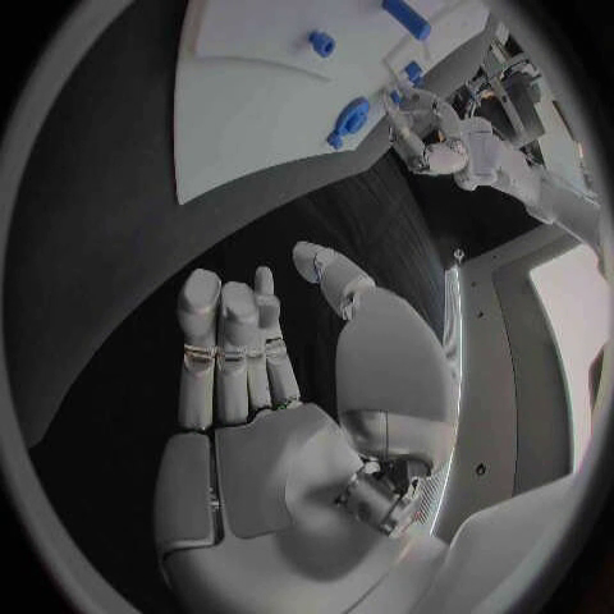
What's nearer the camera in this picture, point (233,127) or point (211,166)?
Point (233,127).

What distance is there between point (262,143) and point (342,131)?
About 5.3 inches.

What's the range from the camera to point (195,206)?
About 6.4 inches.

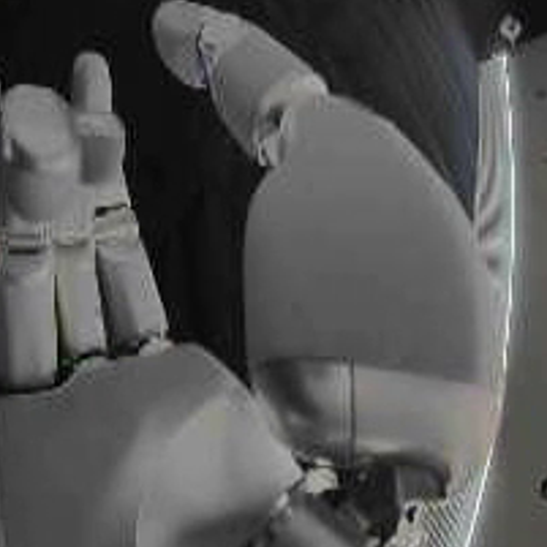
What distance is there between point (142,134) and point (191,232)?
About 6.6 inches.

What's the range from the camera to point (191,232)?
About 25.7 inches.

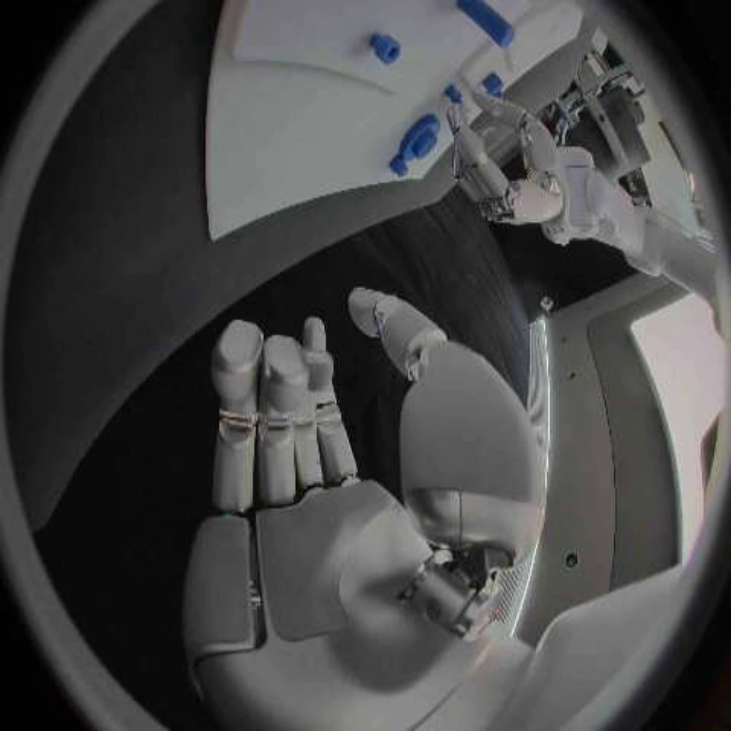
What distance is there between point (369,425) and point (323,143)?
About 23.6 inches.

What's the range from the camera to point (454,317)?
About 48.9 inches.

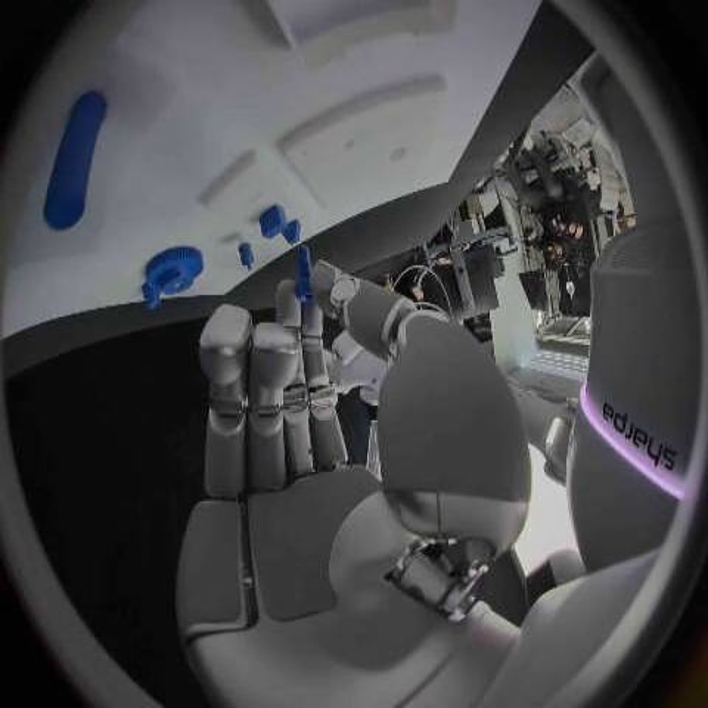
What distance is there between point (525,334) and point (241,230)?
About 169.7 inches.

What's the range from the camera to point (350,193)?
About 7.3 inches.

